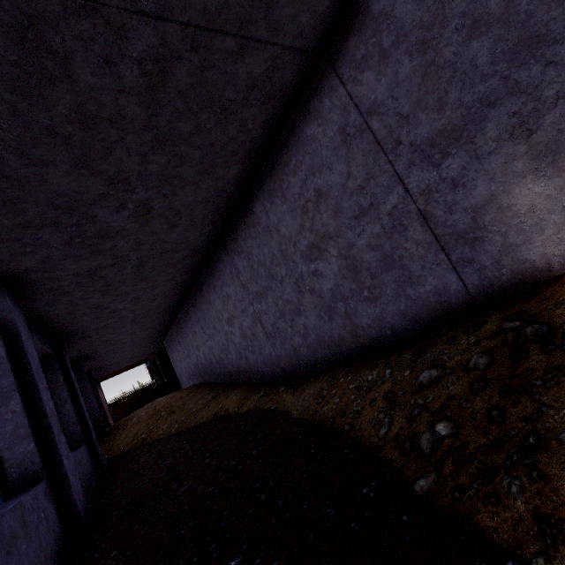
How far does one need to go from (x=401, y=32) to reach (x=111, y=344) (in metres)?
12.1

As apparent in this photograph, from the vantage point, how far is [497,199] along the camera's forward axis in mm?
2205

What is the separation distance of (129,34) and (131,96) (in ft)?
1.62

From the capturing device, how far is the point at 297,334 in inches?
196

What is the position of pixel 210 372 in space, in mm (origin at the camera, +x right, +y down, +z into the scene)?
(-2587, 3253, 10156)

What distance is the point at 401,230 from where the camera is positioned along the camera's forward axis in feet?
9.52

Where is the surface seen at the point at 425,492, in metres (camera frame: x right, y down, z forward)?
(0.78, 1.13, 1.53)

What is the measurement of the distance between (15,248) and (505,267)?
529 cm

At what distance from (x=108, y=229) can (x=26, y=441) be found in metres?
2.80

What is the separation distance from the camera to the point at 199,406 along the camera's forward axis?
8.01m

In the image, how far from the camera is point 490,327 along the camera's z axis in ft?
7.13

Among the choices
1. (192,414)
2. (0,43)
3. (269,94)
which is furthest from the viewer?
(192,414)

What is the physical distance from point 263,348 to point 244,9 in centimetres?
536

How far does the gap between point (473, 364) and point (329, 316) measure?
2288 mm

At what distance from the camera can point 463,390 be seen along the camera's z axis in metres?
1.89

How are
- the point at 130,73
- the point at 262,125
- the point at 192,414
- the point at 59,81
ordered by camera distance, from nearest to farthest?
1. the point at 59,81
2. the point at 130,73
3. the point at 262,125
4. the point at 192,414

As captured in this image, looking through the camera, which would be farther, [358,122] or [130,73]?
[358,122]

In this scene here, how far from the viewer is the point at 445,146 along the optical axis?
2.38 metres

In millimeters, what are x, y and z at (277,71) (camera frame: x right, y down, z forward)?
(-50, -2163, 2902)

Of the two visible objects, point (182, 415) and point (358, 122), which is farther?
point (182, 415)

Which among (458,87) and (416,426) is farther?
(458,87)

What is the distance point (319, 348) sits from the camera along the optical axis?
15.1ft

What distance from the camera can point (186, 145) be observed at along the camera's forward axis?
10.7 ft
